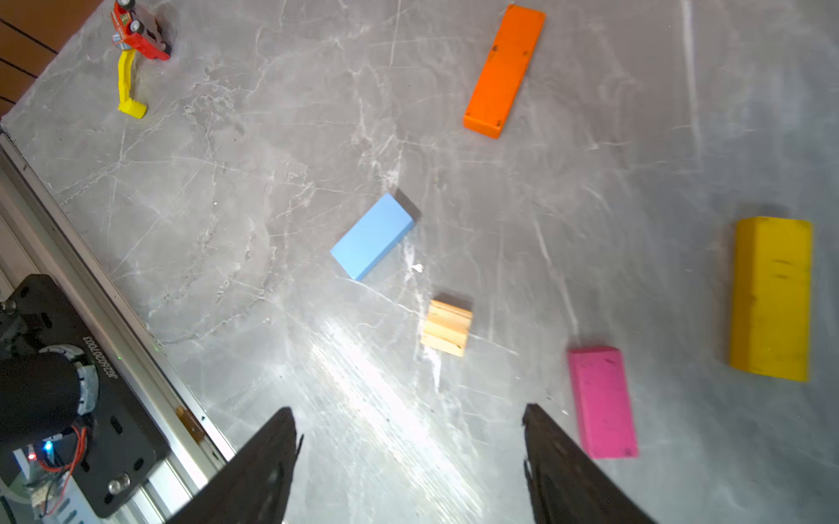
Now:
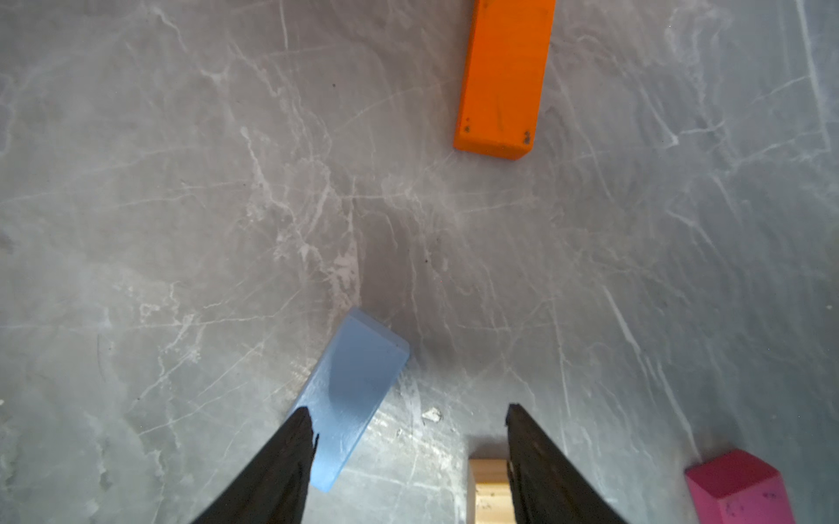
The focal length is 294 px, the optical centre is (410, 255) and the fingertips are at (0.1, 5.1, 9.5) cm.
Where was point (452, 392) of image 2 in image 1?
[432, 258]
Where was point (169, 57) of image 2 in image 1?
[336, 61]
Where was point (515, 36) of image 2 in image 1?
[503, 74]
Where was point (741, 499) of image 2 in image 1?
[590, 358]
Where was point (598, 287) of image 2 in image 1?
[531, 219]
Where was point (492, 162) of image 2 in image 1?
[483, 138]
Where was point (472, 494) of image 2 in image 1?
[429, 321]
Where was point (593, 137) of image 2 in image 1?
[544, 136]
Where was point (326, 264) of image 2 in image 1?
[382, 172]
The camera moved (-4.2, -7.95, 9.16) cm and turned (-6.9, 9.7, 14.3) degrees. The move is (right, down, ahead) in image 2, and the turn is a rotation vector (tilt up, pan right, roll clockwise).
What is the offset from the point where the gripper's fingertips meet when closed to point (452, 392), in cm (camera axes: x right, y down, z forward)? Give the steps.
In image 1: (432, 258)
Lens distortion: small
Without the rotation = (432, 258) rotated by (6.9, -9.7, -14.3) degrees = (378, 223)
Shift in y = 223 - 392 = -169 px
Pixels from centre = 223 - 255 = -32 px
Depth = (focal length × move down - pixels from centre × move ahead) / shift = (294 × (-7.95) - (-32) × 9.16) / (-169) = (-2337.3 - (-293.12)) / (-169) = -2044.18 / (-169) = 12.1 cm
Right of the camera ≈ 1.7 cm
Down from the camera ≈ 5.2 cm
From the fingertips = (right, down, depth) - fingertips = (1.7, 5.2, 12.1) - (0.1, 5.1, 9.5) = (1.6, 0.1, 2.6) cm
Would closing now pinch that exact spot? no
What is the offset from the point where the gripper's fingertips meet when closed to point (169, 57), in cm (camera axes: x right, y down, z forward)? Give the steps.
In image 1: (336, 61)
Lens distortion: small, but non-square pixels can throw off triangulation
Estimated depth ≈ 11.9 cm
Right of the camera ≈ -9.8 cm
Down from the camera ≈ -7.5 cm
From the fingertips = (right, down, depth) - fingertips = (-9.8, -7.5, 11.9) - (0.1, 5.1, 9.5) = (-9.9, -12.6, 2.4) cm
Would closing now pinch that exact spot? no
